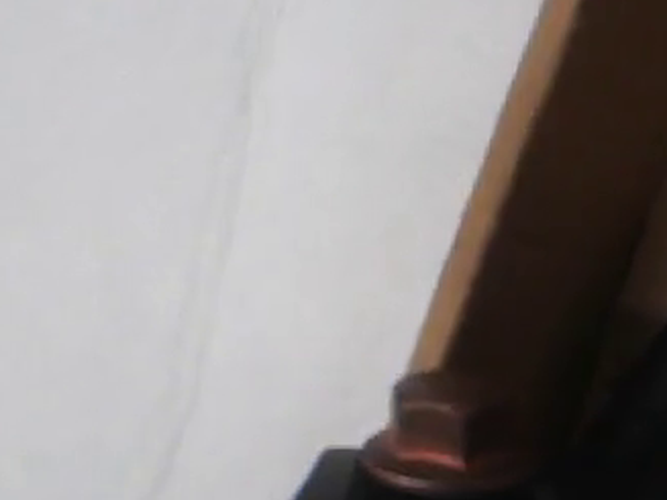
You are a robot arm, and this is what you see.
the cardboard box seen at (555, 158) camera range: 13.2 centimeters
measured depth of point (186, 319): 21.6 centimeters
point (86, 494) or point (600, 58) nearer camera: Point (600, 58)
